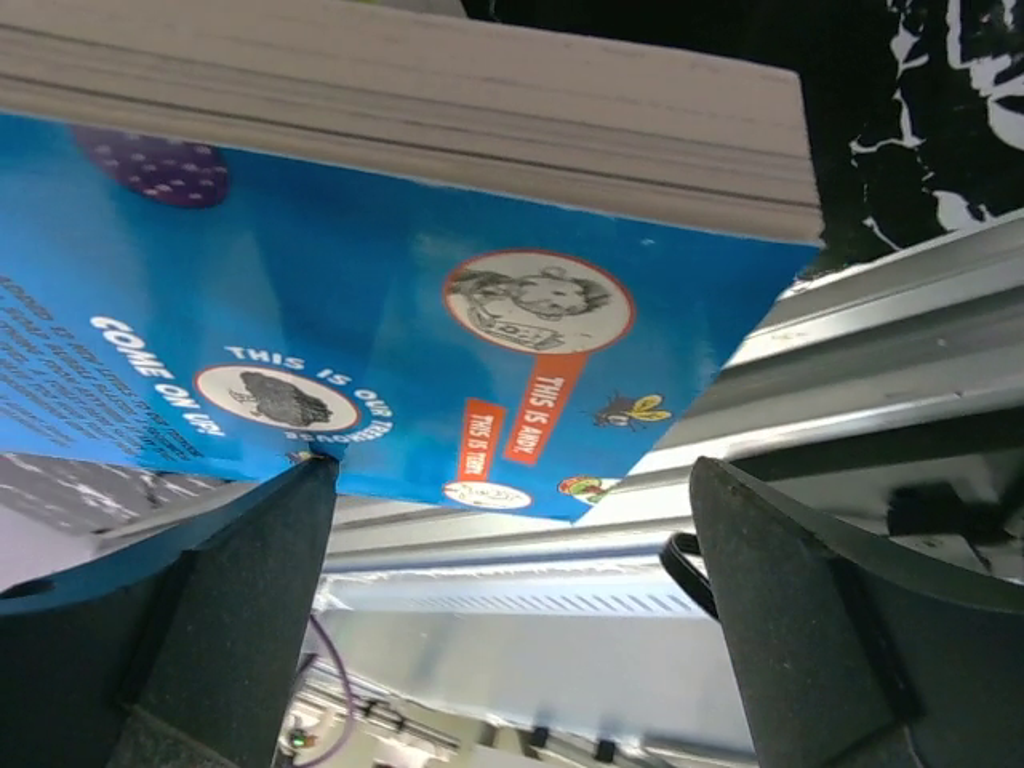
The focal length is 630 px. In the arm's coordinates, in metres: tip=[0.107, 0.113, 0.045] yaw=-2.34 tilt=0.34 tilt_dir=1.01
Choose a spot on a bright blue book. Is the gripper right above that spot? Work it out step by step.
Bright blue book: pixel (221, 312)
Going straight down, the gripper lands at: (510, 472)
Offset right in the picture ≈ -0.034 m
Offset up in the picture ≈ 0.067 m
Picture right, in the arm's axes = (cos(yaw), sin(yaw)) = (cos(-2.34), sin(-2.34)) = (-0.696, -0.718)
Picture up, in the arm's axes = (-sin(yaw), cos(yaw)) = (0.718, -0.696)
Move = offset right × picture right + offset up × picture up = -0.034 × (-0.696, -0.718) + 0.067 × (0.718, -0.696) = (0.072, -0.022) m
Target = tip + move = (0.107, 0.113) + (0.072, -0.022) = (0.179, 0.091) m
Length of the move = √(0.072² + (-0.022)²) = 0.075 m
Lined up (within 0.02 m)? 0.075 ≥ 0.02, so no
